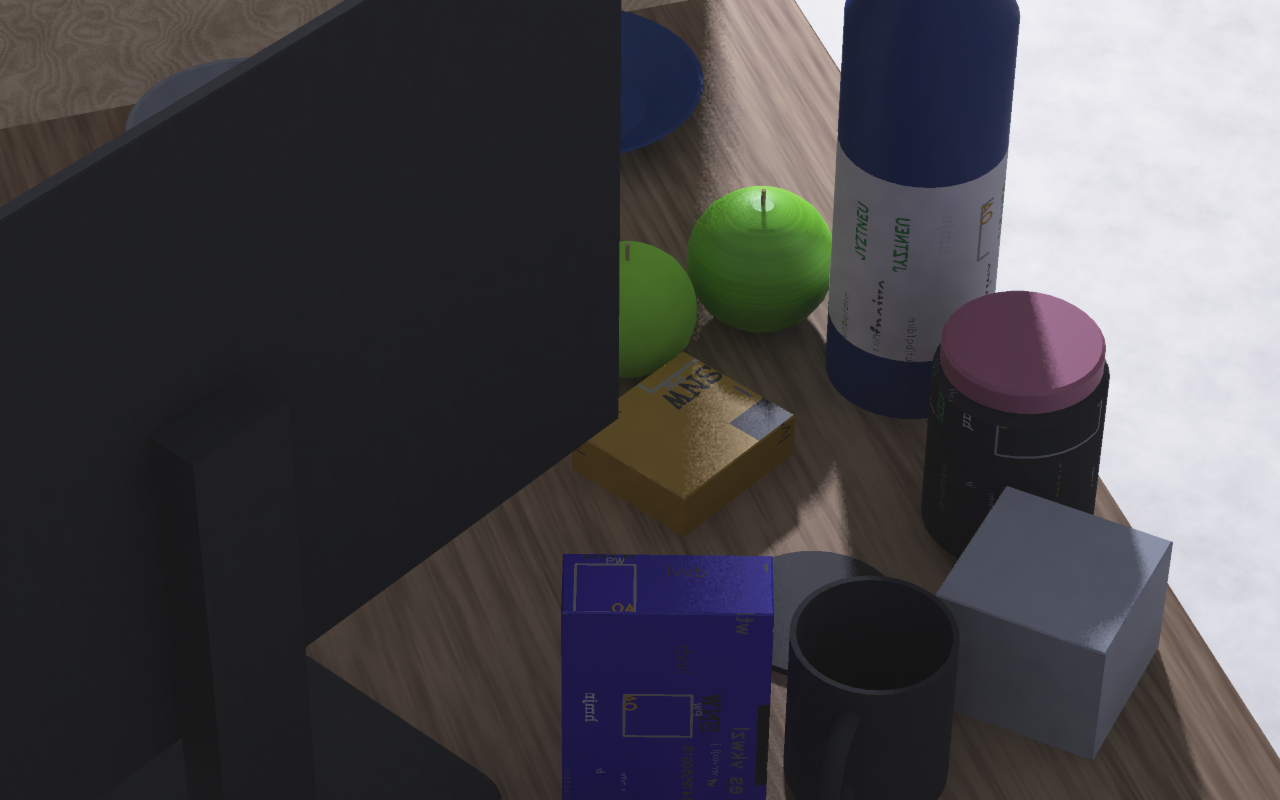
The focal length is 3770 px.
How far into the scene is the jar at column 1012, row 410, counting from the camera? I'd estimate 1.8 m.
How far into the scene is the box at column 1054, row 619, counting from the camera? I'd estimate 1.8 m.
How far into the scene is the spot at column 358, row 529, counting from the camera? I'd estimate 1.7 m.
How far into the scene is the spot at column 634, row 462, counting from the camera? I'd estimate 1.9 m.
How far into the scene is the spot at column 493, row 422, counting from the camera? I'd estimate 1.8 m.
